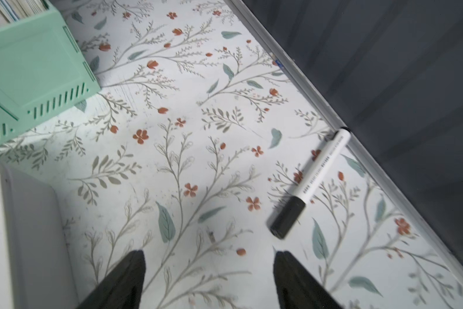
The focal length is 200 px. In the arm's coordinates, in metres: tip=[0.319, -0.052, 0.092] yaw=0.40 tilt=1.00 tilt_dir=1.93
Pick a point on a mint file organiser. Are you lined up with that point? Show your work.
Mint file organiser: at (9, 76)
Going straight down, the gripper lands at: (205, 266)
Offset right in the image: about -0.180 m
Offset up in the image: about 0.131 m
Image right, in the arm's axes = (cos(yaw), sin(yaw)) = (cos(0.40), sin(0.40)) = (0.921, 0.389)
Image up, in the arm's axes = (-sin(yaw), cos(yaw)) = (-0.389, 0.921)
Move = offset right * image right + offset up * image up = -0.180 * (0.921, 0.389) + 0.131 * (-0.389, 0.921) = (-0.217, 0.051) m
Goal = tip + move = (0.319, -0.052) + (-0.217, 0.051) = (0.102, -0.001) m
Distance to move = sqrt((-0.217)^2 + 0.051^2) = 0.223 m
Lined up (within 0.02 m)? 0.223 >= 0.02, so no
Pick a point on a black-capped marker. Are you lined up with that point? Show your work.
Black-capped marker: at (310, 186)
Going straight down, the gripper lands at: (205, 266)
Offset right in the image: about 0.100 m
Offset up in the image: about 0.064 m
Image right, in the arm's axes = (cos(yaw), sin(yaw)) = (cos(0.40), sin(0.40)) = (0.921, 0.389)
Image up, in the arm's axes = (-sin(yaw), cos(yaw)) = (-0.389, 0.921)
Move = offset right * image right + offset up * image up = 0.100 * (0.921, 0.389) + 0.064 * (-0.389, 0.921) = (0.067, 0.098) m
Goal = tip + move = (0.319, -0.052) + (0.067, 0.098) = (0.386, 0.046) m
Distance to move = sqrt(0.067^2 + 0.098^2) = 0.119 m
Lined up (within 0.02 m)? 0.119 >= 0.02, so no
